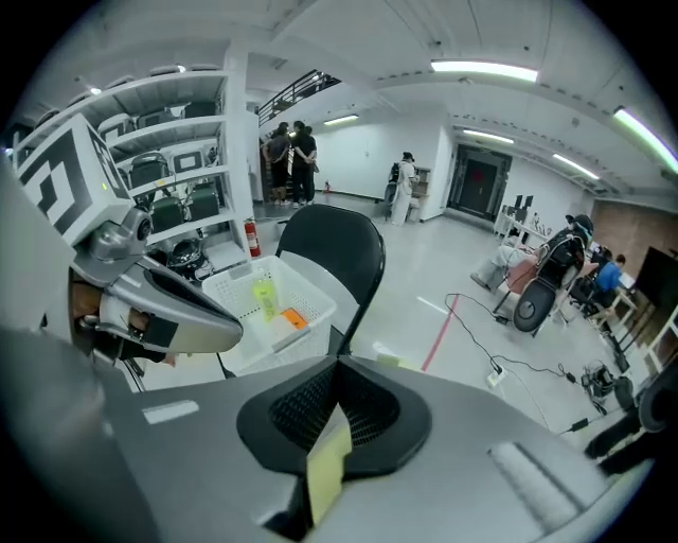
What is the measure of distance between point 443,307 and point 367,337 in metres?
0.767

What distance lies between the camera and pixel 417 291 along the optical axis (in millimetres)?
1404

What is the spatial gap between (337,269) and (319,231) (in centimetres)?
13.9

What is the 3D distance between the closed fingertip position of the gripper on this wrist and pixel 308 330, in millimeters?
204

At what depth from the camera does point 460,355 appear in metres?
0.843

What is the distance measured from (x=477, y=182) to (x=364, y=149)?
397.2 cm

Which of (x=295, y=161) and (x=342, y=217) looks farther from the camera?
(x=295, y=161)

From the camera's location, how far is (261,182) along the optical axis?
3.120m

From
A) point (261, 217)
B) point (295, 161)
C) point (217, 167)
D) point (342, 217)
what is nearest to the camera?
point (342, 217)

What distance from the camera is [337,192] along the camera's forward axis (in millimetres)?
4989

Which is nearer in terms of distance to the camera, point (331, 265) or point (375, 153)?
point (331, 265)

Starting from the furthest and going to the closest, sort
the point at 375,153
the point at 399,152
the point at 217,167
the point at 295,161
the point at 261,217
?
the point at 375,153 → the point at 399,152 → the point at 295,161 → the point at 261,217 → the point at 217,167

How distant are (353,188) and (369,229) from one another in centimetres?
491.5

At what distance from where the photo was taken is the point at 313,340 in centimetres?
34.8

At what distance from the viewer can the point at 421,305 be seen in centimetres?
124.6

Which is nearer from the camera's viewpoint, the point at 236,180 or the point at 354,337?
the point at 354,337

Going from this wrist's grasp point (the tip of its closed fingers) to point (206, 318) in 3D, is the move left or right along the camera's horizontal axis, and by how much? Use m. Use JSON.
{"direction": "left", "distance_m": 0.085}

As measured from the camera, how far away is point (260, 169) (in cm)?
295.6

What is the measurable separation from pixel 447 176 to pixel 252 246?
5321 mm

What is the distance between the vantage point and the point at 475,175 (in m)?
3.889

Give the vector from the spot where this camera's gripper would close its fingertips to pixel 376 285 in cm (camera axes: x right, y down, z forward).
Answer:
(9.0, -3.4, 24.4)

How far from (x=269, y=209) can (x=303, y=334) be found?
10.291 feet

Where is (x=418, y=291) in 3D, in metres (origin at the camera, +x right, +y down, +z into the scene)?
(0.745, 0.128, 1.405)

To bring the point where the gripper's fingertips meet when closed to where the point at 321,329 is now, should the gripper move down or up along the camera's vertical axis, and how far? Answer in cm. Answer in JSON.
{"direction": "down", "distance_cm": 6.0}

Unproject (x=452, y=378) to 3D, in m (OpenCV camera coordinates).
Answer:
(0.664, 0.587, 0.728)

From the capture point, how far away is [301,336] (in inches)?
11.41

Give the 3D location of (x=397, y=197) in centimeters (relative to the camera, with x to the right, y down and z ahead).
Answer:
(119.2, -161.8, 295.7)
